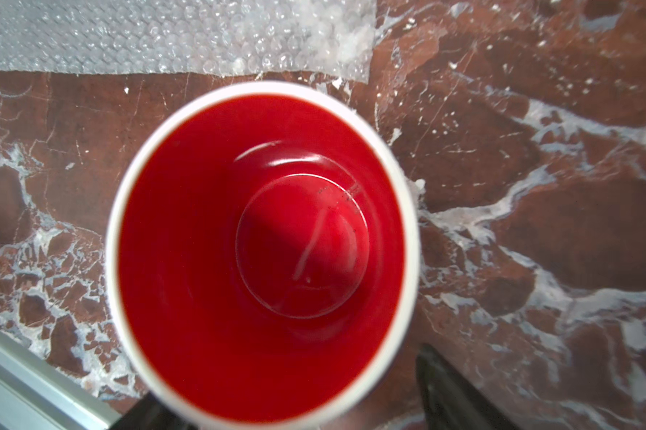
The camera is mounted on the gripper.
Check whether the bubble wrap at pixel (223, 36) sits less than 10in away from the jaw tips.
Yes
